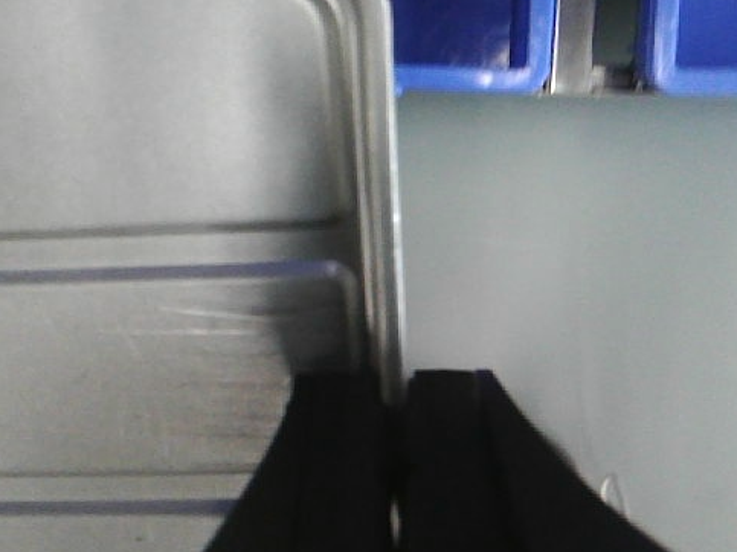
Distance from pixel [460, 491] to pixel [162, 401]? Use metres. Answer in JSON.
=> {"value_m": 0.067}
Is pixel [374, 476] more distant from the camera than 0.04 meters? Answer in JSON.
=> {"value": true}
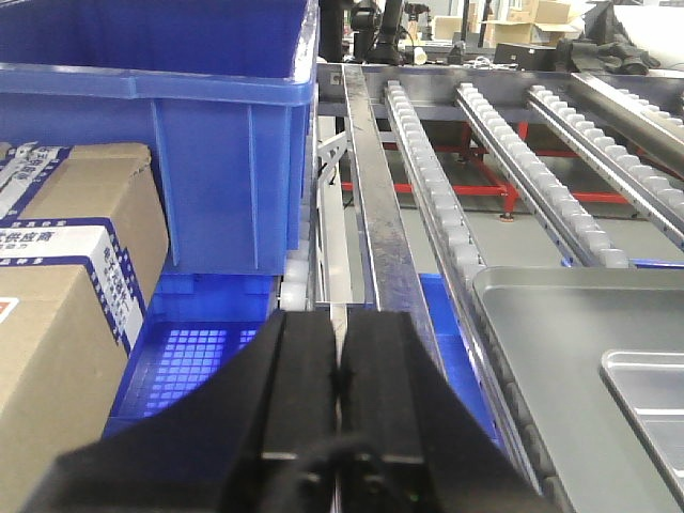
Distance from pixel [398, 399] to pixel [253, 482]? Use metres. Answer in JSON.
=> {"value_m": 0.026}
Is pixel [415, 282] more distant from the camera than 0.2 meters? Answer in JSON.
=> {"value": true}
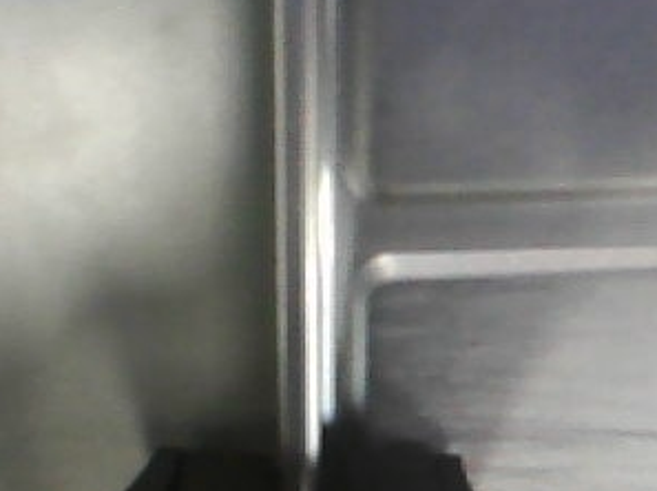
Distance from pixel [408, 346] to pixel [565, 388]? Use metres. Answer in JSON.
=> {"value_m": 0.022}
Is pixel [569, 476] more distant from the camera than 0.2 meters? Answer in JSON.
=> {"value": false}
